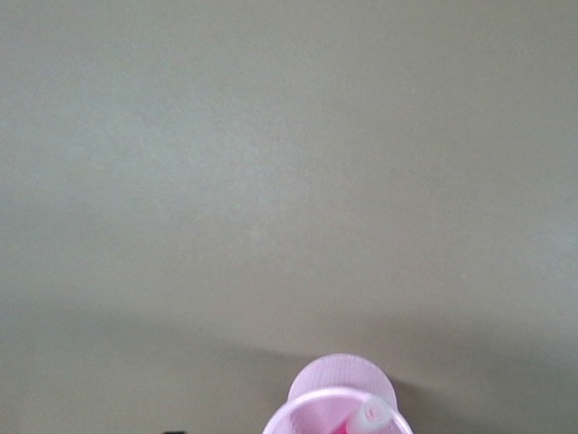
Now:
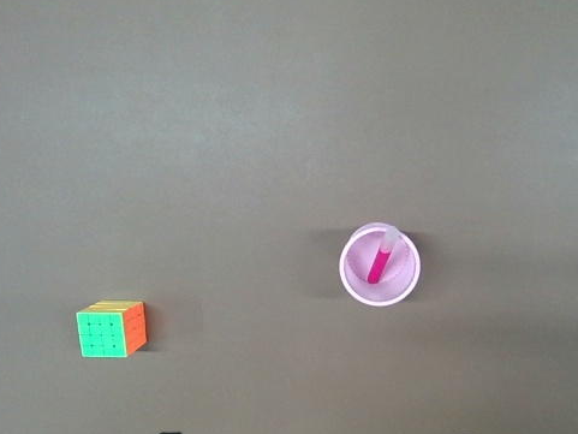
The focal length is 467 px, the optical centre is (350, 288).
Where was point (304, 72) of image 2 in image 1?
[279, 81]
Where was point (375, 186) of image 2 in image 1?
[360, 294]
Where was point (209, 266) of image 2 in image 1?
[45, 368]
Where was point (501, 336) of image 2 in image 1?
out of view
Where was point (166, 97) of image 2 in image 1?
[34, 70]
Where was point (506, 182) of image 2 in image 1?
out of view
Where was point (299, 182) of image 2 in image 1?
[232, 259]
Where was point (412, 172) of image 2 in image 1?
[428, 283]
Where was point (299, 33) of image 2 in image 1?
[285, 16]
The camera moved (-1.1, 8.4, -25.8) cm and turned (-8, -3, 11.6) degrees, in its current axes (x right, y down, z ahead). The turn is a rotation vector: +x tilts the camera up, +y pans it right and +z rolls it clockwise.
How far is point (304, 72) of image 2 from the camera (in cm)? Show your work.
Match in image 1: (279, 81)
Lens distortion: small
Without the rotation = (279, 81) rotated by (8, 3, -11.6) degrees = (250, 18)
Shift in x = 250 − 304 = -54 px
Pixels from centre = 250 − 350 = -100 px
Depth = (focal length × move right − pixels from centre × move ahead) / shift = (467 × (-1.1) − (-100) × (-25.8)) / (-54) = (-513.7 − 2580) / (-54) = -3093.7 / (-54) = 57.3 cm
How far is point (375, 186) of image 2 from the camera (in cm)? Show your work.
Match in image 1: (360, 294)
Lens distortion: small
Without the rotation = (360, 294) rotated by (8, 3, -11.6) degrees = (379, 224)
Shift in y = 224 − 186 = 38 px
Pixels from centre = 224 − 288 = -64 px
Depth = (focal length × move down − pixels from centre × move ahead) / shift = (467 × 8.4 − (-64) × (-25.8)) / 38 = (3922.8 − 1651.2) / 38 = 2271.6 / 38 = 59.8 cm
